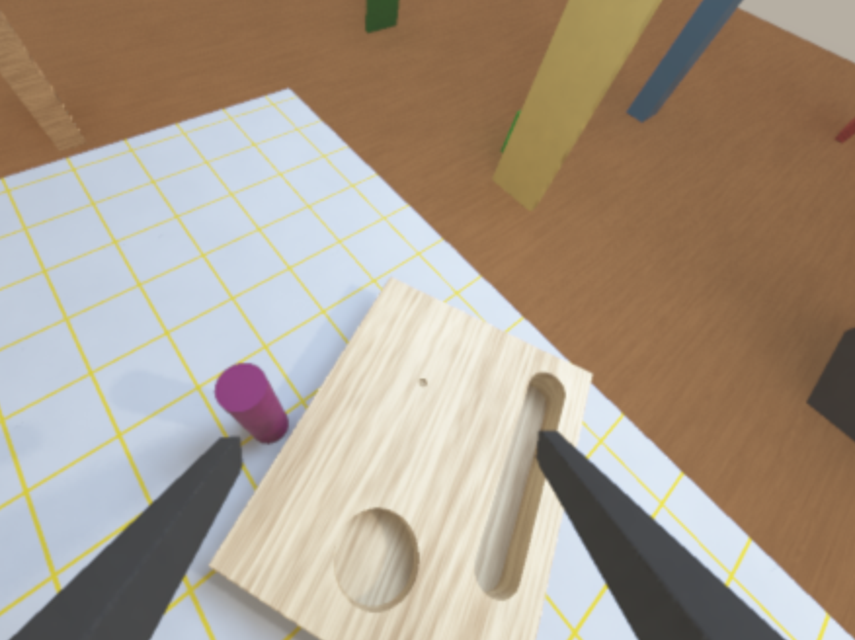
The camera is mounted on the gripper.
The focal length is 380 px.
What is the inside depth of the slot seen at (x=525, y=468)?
2.2 centimeters
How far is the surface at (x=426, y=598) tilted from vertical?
90°
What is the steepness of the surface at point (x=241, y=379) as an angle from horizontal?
0°
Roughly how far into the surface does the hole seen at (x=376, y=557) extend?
1.4 centimeters
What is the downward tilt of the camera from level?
61°
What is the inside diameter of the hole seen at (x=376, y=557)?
3.4 centimeters
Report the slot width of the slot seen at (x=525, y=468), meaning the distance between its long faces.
1.9 centimeters
